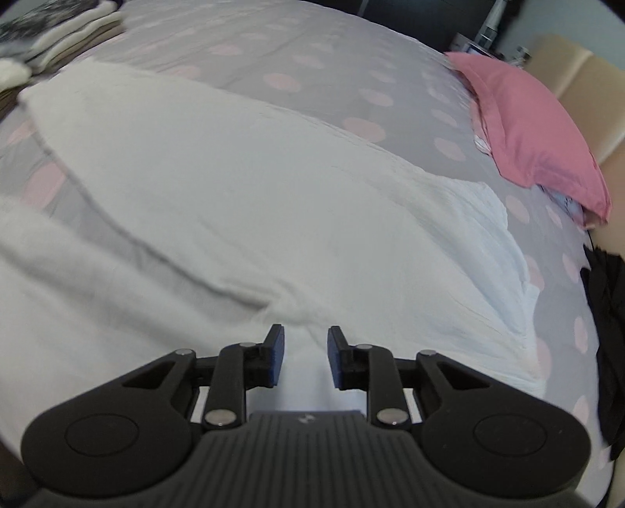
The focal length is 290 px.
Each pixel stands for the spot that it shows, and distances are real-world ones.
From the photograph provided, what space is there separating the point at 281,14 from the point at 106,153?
83.8cm

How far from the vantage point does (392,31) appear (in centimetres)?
100.8

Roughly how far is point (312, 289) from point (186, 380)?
0.172 metres

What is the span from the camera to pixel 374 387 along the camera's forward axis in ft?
0.235

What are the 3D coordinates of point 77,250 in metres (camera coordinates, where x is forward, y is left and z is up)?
(0.195, 0.199, 0.012)

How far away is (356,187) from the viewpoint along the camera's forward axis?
322mm

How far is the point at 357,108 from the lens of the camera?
1.411 feet

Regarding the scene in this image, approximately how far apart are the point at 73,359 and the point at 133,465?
0.187 meters

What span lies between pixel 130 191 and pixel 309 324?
0.209m

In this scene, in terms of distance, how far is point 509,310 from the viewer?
0.266m

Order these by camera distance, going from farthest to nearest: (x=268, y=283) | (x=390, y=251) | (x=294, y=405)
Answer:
(x=390, y=251) → (x=268, y=283) → (x=294, y=405)

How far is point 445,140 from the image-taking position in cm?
47.6

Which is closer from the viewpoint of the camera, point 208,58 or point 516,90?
point 208,58

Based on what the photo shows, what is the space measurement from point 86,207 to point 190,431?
0.264m

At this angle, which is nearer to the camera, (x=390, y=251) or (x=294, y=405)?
(x=294, y=405)

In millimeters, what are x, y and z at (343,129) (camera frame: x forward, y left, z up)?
(384, -50, 194)

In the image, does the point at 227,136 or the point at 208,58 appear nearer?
the point at 227,136

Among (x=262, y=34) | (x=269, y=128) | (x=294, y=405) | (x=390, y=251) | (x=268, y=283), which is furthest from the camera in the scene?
(x=262, y=34)

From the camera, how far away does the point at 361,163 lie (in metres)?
0.349

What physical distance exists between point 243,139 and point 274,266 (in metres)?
0.171

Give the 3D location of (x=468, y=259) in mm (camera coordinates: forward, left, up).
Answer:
(307, -189, 6)

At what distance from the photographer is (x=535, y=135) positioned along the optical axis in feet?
1.607

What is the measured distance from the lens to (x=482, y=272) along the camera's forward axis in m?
0.294
